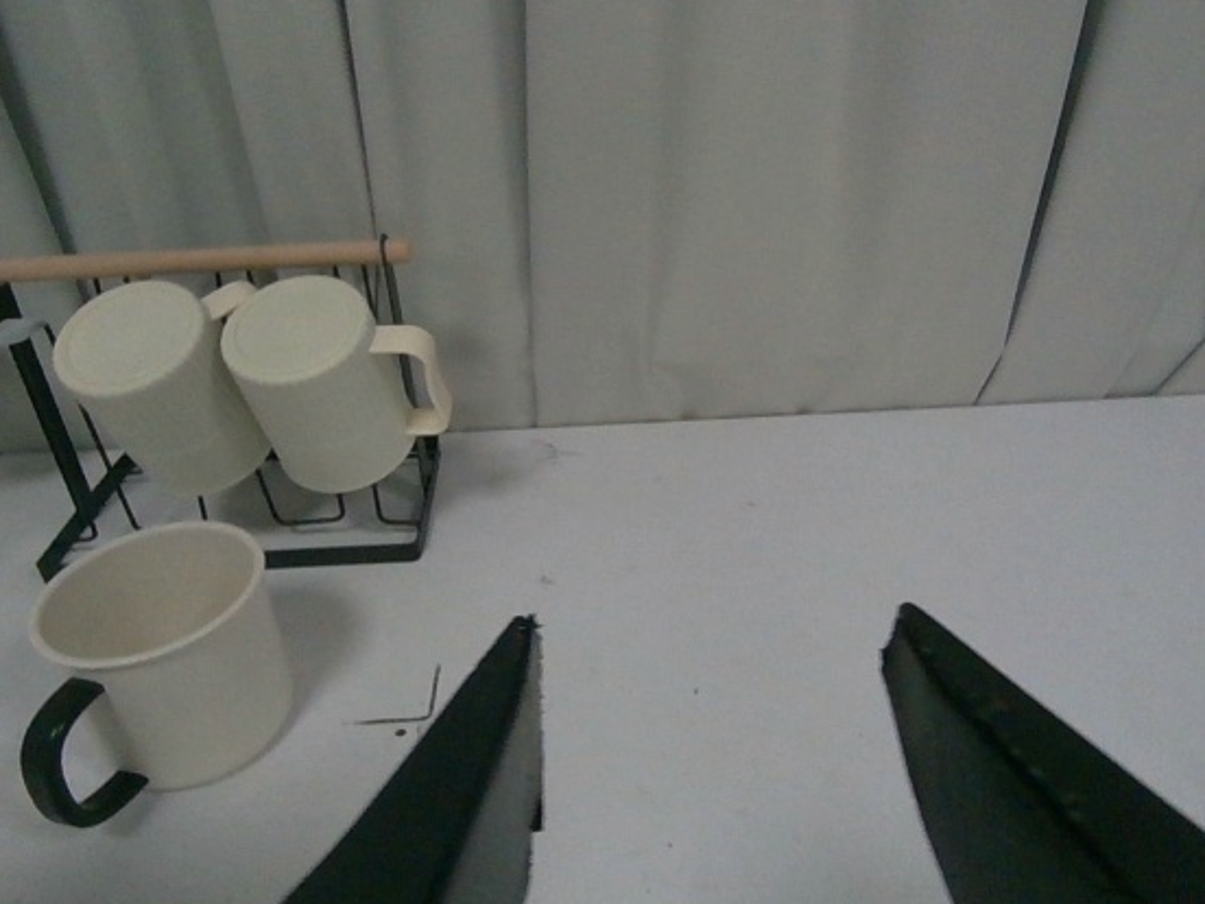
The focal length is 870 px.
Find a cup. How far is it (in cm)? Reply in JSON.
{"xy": [162, 619], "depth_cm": 42.5}
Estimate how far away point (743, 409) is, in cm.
66.0
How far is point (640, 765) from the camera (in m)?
0.396
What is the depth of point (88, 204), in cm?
53.9
